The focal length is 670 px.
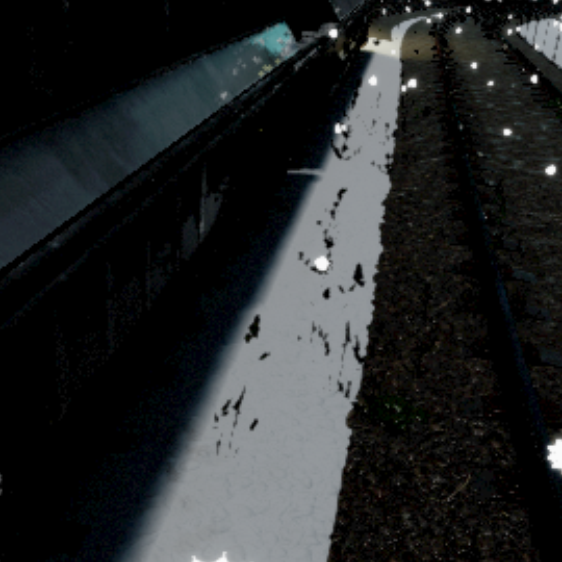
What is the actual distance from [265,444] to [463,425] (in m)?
1.15

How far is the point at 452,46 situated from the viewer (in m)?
22.5

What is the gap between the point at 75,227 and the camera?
2.23 m

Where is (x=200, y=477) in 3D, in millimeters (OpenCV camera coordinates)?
(-400, 988, 3230)

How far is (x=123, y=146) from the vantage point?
2774 millimetres

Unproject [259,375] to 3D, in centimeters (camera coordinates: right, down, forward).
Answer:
(-13, 61, 417)

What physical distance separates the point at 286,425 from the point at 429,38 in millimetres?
22963

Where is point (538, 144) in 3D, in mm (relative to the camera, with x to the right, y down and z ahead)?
(3882, -1946, 10509)

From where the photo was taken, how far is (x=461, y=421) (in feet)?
12.3

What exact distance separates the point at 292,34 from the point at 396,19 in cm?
2812

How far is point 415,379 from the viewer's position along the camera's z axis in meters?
4.24

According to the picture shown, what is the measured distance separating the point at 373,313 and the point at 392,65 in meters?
14.5

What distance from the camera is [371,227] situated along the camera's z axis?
23.1ft

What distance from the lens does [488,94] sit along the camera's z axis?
47.7 ft

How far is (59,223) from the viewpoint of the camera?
2164 mm

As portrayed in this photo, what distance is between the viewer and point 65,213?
87.4 inches

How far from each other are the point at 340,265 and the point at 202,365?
2.14 m
